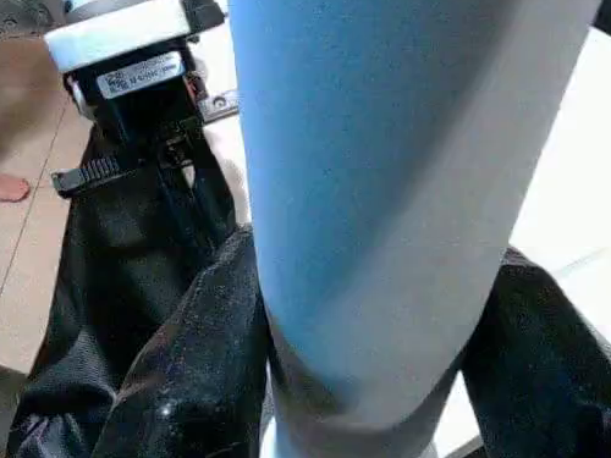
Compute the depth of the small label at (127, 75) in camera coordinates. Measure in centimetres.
20.9 centimetres
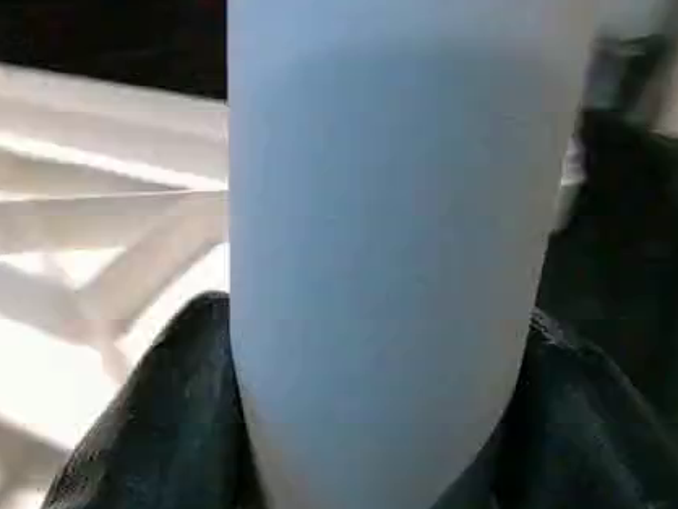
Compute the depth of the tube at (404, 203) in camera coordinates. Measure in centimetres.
5.5 centimetres
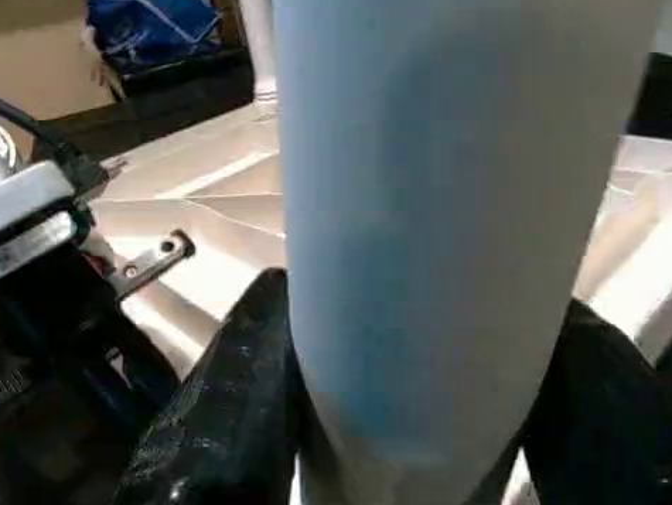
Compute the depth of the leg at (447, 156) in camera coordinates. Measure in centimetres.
4.7 centimetres
